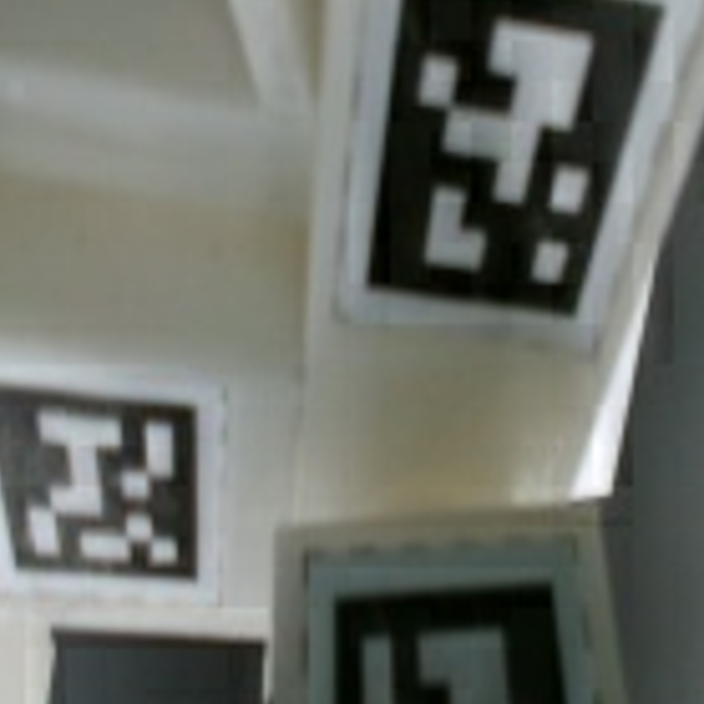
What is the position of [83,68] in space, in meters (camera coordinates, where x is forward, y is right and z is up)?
(0.072, -0.023, 0.014)

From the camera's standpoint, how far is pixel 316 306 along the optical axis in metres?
0.073

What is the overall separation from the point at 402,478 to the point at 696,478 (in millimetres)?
218

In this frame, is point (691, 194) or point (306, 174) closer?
point (306, 174)

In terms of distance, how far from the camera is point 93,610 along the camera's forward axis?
0.097m

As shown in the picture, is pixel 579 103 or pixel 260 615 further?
pixel 260 615

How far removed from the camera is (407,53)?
2.40 inches

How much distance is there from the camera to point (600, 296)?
0.073 metres

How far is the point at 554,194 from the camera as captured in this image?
6.7cm

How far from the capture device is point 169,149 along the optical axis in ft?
0.247

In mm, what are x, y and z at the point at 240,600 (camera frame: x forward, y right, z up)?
(97, -13, -17)

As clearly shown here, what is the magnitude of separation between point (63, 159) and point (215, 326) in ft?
0.053

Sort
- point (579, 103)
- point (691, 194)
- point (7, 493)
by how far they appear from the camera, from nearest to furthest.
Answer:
1. point (579, 103)
2. point (7, 493)
3. point (691, 194)

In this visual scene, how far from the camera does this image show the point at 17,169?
7.6cm

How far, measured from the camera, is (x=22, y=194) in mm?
77

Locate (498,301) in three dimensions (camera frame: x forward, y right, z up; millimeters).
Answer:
(73, 14, 3)

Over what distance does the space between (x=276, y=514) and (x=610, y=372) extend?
3.7 cm

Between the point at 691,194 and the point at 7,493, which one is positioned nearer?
the point at 7,493

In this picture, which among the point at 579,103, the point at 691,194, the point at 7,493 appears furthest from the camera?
the point at 691,194

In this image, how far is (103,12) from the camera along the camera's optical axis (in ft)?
0.242

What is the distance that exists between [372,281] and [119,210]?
0.025m
